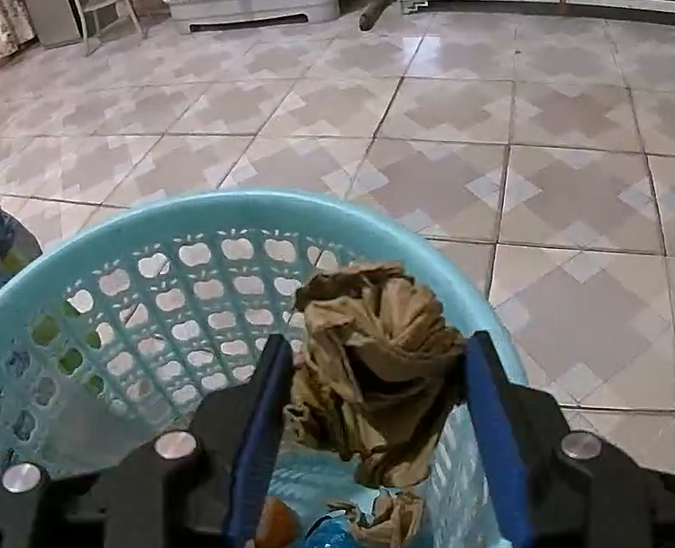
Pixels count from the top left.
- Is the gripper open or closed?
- Closed around an object
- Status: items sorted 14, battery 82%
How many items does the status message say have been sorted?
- 14 items
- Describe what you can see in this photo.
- A gripper with dark fingers and blue pads holds a crumpled wad of brown paper over a blue-green plastic basket with patterned holes. A piece of brown paper, something shiny and blue, and a rounded orange-brown object are in the basket. The basket stands on a tiled floor, with some furniture at the far edge.
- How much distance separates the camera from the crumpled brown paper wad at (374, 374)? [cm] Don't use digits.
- twelve centimetres
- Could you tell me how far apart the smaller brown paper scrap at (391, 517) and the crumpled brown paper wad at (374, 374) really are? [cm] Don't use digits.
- twenty-two centimetres
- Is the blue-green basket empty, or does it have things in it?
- It has a few things lying in the bottom.
